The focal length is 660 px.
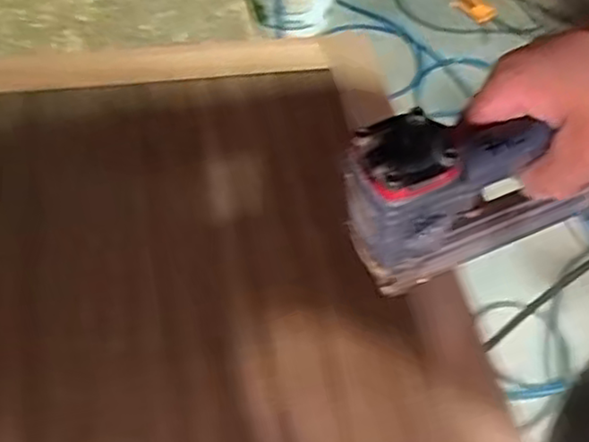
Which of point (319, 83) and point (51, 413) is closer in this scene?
point (51, 413)

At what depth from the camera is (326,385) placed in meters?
0.44

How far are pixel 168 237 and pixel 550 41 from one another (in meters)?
0.29

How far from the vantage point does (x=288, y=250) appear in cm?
50.0

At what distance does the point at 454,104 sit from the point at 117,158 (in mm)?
1263

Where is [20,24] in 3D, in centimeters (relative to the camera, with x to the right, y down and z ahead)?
(-28.2, -20.2, 66.7)

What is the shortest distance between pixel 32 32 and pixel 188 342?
39.7 centimetres

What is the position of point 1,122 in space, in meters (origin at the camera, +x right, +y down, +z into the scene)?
(-0.244, -0.082, 0.539)

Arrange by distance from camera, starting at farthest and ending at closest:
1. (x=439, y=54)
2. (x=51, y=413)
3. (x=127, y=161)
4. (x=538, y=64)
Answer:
(x=439, y=54) > (x=127, y=161) > (x=51, y=413) > (x=538, y=64)

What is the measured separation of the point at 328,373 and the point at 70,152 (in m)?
0.28

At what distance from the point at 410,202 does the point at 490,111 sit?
0.08m

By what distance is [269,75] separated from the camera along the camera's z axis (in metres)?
0.61

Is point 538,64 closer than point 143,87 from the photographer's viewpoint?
Yes

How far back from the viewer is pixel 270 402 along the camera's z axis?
431 mm

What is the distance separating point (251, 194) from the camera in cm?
53.3

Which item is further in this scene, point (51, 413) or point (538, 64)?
point (51, 413)

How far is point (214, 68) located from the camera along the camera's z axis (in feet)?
1.99

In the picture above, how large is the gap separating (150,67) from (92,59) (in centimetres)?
5.4

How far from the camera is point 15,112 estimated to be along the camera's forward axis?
0.55 meters

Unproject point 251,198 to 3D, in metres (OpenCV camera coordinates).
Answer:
(-0.034, -0.018, 0.531)

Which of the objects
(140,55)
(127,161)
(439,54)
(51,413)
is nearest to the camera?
(51,413)

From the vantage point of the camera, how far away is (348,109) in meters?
0.59

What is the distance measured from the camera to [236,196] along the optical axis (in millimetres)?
528
